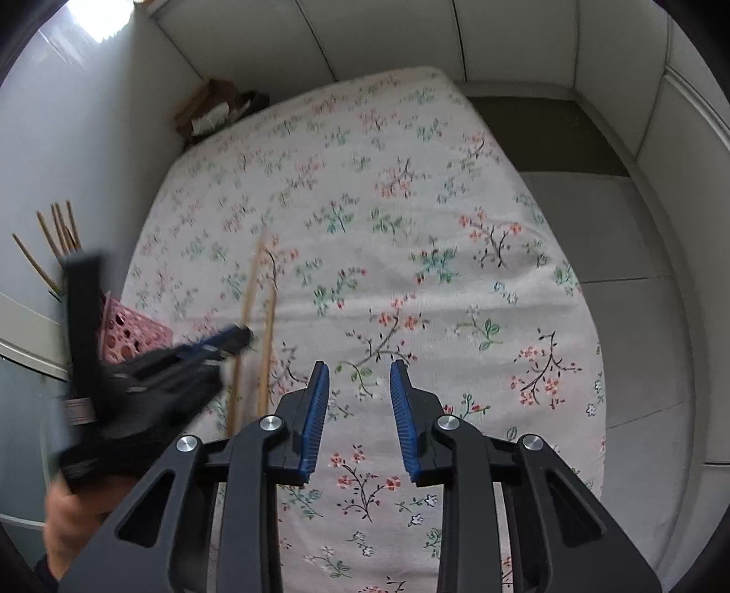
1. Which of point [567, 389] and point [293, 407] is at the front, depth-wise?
Point [293, 407].
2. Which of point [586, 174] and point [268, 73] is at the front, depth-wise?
Point [586, 174].
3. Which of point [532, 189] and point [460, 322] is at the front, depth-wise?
Point [460, 322].
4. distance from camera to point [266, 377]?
Approximately 0.227 m.
